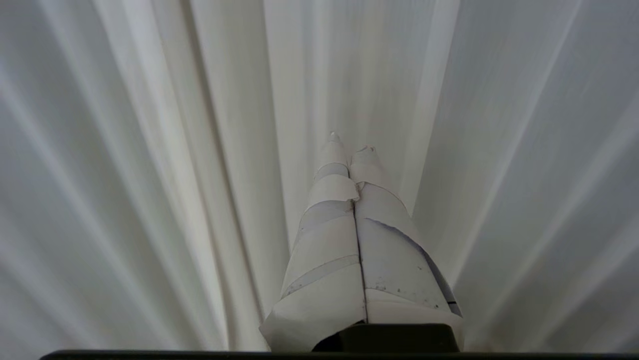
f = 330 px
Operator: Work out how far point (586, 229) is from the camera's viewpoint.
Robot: 73.8 cm
